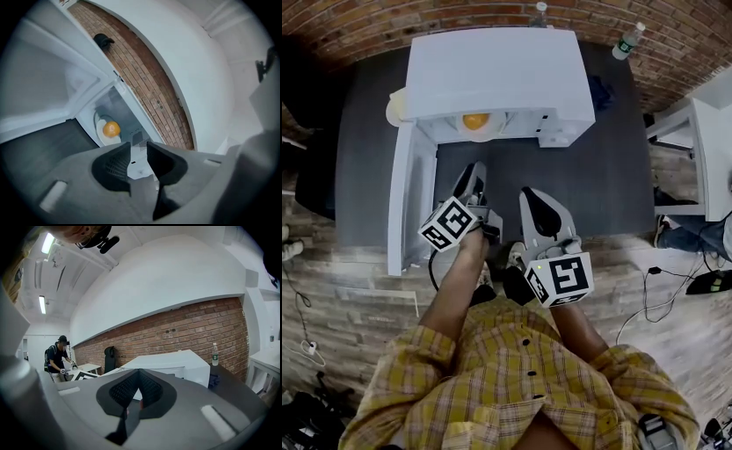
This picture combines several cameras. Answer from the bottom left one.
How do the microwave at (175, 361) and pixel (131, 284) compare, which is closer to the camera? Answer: The microwave at (175, 361).
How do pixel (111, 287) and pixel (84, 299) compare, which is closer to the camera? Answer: Pixel (111, 287).
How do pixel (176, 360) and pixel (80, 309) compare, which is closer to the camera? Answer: Pixel (176, 360).
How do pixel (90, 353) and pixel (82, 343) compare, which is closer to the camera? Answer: Pixel (90, 353).
